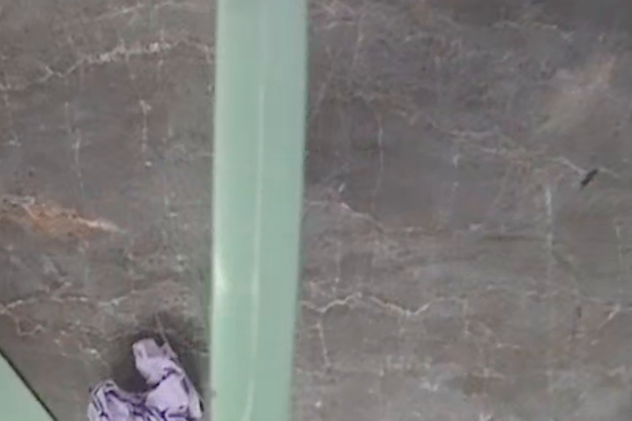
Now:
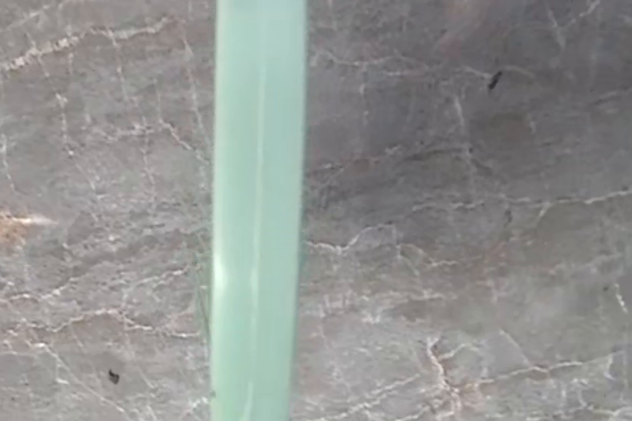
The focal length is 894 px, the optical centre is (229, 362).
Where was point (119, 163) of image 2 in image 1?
[197, 184]
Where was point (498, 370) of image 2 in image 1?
out of view
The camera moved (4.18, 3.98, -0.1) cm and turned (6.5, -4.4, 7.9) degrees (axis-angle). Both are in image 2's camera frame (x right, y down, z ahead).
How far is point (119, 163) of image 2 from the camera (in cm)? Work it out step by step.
Match in image 1: (197, 184)
Lens distortion: small, but non-square pixels can throw off triangulation
Depth by eye ≈ 28.5 cm
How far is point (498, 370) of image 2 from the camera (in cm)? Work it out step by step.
Match in image 1: out of view, so can't triangulate
Depth by eye ≈ 25.8 cm
